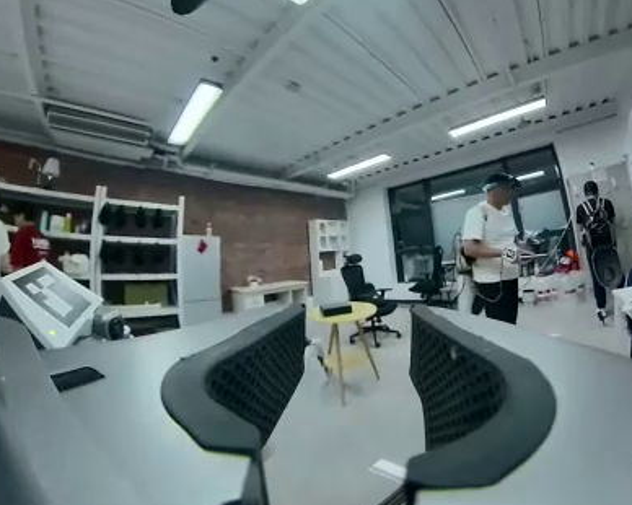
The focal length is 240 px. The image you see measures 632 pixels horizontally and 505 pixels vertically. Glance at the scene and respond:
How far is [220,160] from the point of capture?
12.974ft

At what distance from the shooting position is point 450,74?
5.969ft

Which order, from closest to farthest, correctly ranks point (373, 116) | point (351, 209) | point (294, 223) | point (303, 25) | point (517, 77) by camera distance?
point (303, 25) < point (517, 77) < point (373, 116) < point (294, 223) < point (351, 209)

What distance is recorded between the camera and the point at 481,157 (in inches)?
140.41

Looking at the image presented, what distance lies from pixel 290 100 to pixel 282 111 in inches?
10.17

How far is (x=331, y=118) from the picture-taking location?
277.9cm

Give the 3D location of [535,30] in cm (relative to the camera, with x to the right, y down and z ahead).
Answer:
(186.5, -181.3, 102.6)

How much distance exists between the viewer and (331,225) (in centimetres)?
532.6

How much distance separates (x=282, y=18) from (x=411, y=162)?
3988mm

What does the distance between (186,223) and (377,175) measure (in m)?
3.908

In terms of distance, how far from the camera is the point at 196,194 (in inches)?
147.15

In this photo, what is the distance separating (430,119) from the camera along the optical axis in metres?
2.389

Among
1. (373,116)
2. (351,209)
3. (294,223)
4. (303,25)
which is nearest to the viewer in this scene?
(303,25)

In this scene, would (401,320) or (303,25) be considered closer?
(303,25)

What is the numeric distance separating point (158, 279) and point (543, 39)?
5024mm

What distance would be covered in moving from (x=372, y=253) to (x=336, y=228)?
96.2 cm

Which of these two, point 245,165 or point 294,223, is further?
point 294,223

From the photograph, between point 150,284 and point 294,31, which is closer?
point 294,31

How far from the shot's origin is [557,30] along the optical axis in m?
0.929

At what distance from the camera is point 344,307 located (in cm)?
207.9

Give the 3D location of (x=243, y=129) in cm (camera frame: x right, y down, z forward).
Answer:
(-102.0, -158.8, 299.8)

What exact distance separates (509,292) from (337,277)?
12.568ft

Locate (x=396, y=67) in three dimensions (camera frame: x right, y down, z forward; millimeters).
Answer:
(735, -1731, 1812)
